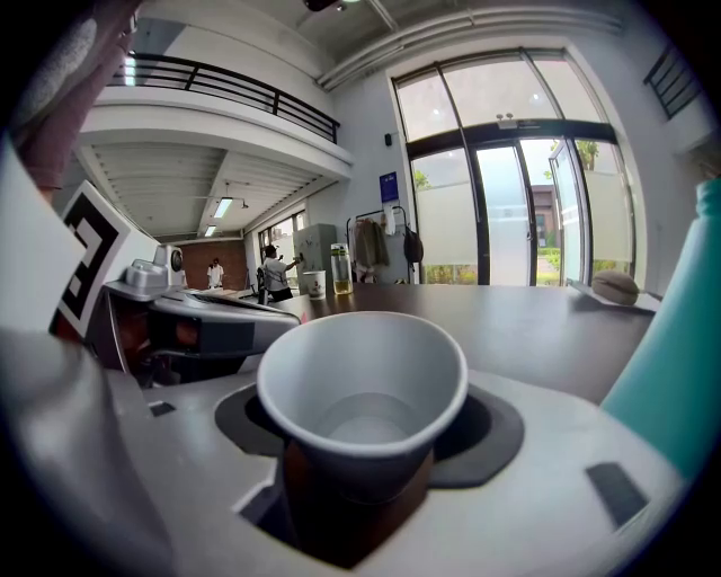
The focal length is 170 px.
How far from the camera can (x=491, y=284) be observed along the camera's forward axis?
206.3 centimetres

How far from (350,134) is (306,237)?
2.121 meters

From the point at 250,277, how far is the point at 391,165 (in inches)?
238.71

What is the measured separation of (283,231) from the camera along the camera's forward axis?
187.05 inches

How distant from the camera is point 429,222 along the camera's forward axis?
7.999 feet

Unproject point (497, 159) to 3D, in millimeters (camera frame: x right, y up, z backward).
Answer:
(1838, 1681, -1654)

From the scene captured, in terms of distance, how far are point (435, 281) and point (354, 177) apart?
2253mm

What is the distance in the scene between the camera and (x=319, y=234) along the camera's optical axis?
2864mm

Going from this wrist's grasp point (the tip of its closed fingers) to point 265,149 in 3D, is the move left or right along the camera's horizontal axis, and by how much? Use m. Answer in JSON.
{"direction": "left", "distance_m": 1.186}

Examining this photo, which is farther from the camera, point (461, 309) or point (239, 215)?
point (239, 215)

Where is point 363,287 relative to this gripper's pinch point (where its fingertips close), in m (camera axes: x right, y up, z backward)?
(0.007, 0.029, -0.555)

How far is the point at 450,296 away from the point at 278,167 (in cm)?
335.2

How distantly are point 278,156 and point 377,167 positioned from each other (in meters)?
1.500

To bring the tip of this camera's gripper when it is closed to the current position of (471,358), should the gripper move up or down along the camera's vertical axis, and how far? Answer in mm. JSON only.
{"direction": "down", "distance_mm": 35}

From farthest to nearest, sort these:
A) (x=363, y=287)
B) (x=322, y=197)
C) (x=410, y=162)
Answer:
(x=322, y=197), (x=410, y=162), (x=363, y=287)

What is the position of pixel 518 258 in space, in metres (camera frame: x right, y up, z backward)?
(2.083, 0.310, -1.793)

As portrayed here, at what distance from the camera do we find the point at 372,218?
251.0 cm

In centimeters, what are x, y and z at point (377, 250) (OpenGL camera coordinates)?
(21.7, 46.4, -250.0)

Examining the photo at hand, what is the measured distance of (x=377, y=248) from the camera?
249.3 cm

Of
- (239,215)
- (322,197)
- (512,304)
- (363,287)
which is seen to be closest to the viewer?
(512,304)

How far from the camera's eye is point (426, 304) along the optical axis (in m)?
0.375

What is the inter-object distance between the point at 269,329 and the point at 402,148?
304.6 cm

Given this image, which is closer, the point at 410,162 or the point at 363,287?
the point at 363,287

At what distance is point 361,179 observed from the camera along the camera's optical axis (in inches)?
104.00

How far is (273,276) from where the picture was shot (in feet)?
9.236

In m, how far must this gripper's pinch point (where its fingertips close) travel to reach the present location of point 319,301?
0.419

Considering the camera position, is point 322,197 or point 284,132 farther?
point 322,197
